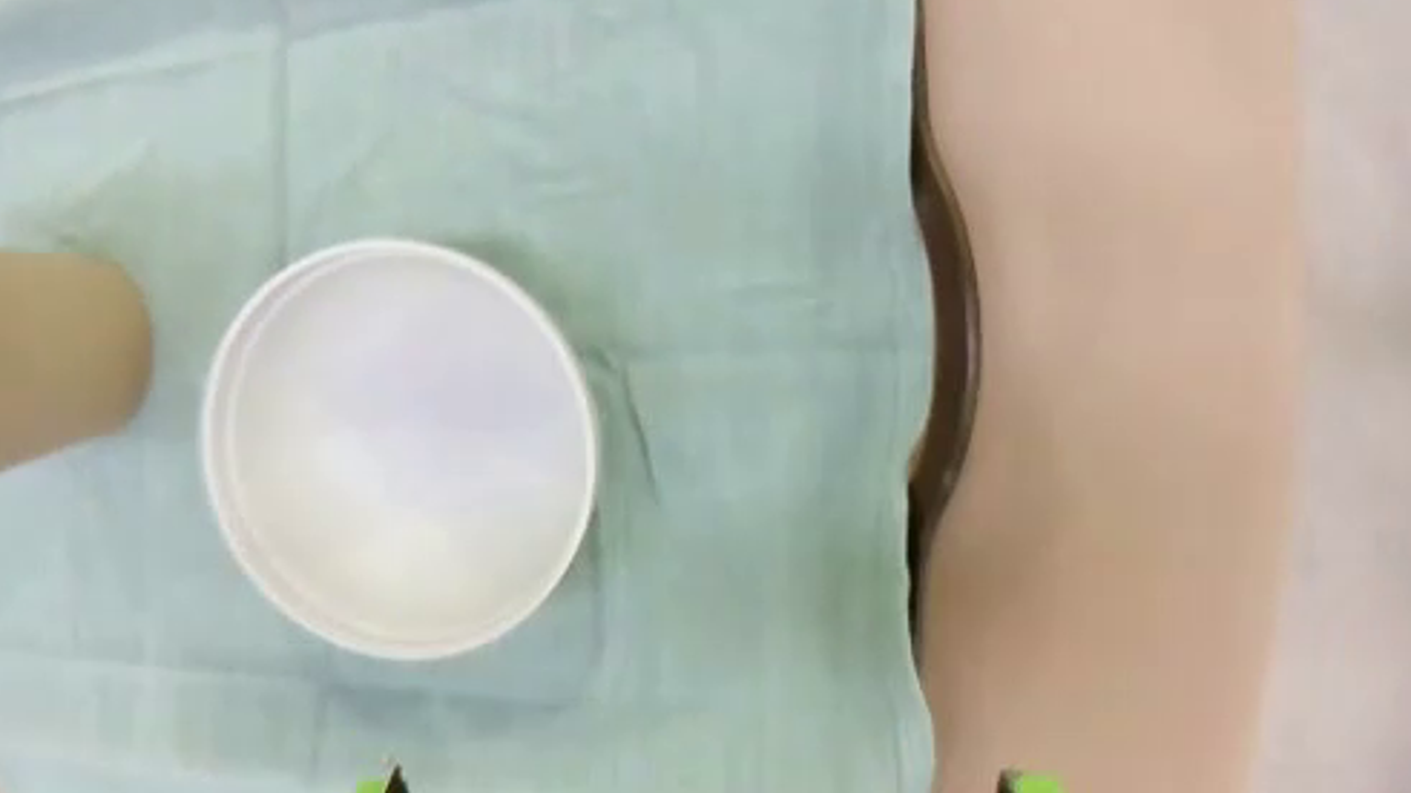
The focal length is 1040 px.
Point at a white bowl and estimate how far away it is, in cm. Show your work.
Position in the image: (398, 443)
Opposite edges: (385, 656), (412, 243)
Span in the image = √((412 - 385)² + (656 - 243)²) = 414 px
True span ≈ 11.5 cm
Distance = focal length × true span / span in the image = 1040 × 11.5 / 414 = 28.9 cm
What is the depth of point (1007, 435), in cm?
30.5
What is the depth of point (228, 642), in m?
0.350
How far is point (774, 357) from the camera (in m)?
0.304
